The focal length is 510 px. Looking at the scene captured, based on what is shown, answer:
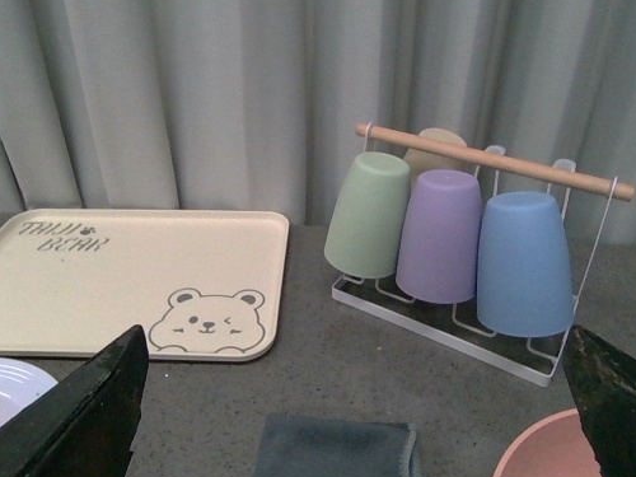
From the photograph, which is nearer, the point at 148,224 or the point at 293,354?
the point at 293,354

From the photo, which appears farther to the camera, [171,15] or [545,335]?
[171,15]

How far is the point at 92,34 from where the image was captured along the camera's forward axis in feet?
1.84

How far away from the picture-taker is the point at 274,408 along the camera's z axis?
43.1cm

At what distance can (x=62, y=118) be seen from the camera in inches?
25.82

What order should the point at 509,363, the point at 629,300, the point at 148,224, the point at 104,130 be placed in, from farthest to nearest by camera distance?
the point at 148,224 → the point at 104,130 → the point at 629,300 → the point at 509,363

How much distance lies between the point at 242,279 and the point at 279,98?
22.2 centimetres

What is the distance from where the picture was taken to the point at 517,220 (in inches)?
15.67

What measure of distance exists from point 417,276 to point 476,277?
0.167 feet

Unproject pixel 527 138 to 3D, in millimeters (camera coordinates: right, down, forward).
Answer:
(264, -127, 640)

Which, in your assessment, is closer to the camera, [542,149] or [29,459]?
[29,459]

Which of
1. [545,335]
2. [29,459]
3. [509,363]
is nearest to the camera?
[29,459]

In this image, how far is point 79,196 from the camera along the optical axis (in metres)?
0.71

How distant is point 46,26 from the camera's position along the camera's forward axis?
23.28 inches

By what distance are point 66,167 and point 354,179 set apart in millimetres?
438

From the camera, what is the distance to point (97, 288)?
0.57 meters

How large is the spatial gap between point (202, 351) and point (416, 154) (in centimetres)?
28.2

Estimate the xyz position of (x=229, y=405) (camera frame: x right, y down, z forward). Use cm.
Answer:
(-7.6, 14.2, 43.3)

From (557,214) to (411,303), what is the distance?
0.18 meters

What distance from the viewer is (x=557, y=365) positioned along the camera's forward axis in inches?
18.23

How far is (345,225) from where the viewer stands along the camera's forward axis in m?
0.48

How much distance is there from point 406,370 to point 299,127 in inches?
13.00

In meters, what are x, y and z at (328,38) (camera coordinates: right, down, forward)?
(0.013, -0.237, 0.593)
